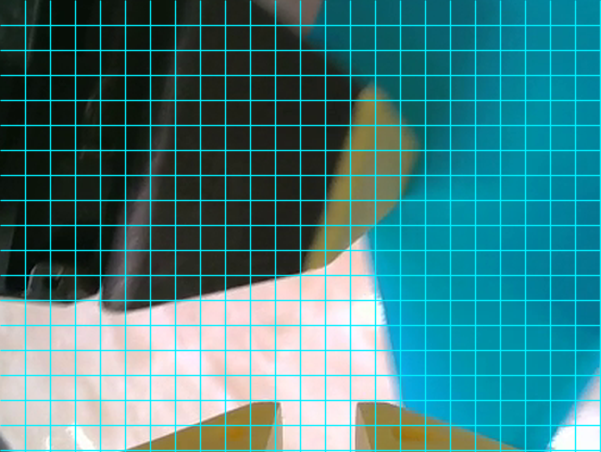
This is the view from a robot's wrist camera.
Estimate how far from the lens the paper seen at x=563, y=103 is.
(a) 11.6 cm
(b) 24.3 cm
(a) 11.6 cm
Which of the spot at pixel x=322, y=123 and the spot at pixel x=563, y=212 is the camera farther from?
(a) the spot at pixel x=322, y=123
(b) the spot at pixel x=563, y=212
(b) the spot at pixel x=563, y=212
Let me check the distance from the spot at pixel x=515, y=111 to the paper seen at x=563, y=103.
1.0 cm
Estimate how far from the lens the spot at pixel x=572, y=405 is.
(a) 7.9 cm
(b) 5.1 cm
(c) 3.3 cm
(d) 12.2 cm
(d) 12.2 cm
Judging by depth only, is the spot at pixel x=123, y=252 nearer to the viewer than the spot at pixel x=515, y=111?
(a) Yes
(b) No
(a) Yes
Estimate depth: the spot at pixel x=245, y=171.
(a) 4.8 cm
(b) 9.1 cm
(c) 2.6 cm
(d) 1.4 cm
(b) 9.1 cm
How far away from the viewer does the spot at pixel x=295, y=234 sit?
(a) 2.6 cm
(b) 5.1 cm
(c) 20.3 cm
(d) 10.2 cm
(d) 10.2 cm
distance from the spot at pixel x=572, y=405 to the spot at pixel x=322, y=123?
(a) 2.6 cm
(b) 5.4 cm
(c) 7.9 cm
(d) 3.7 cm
(c) 7.9 cm
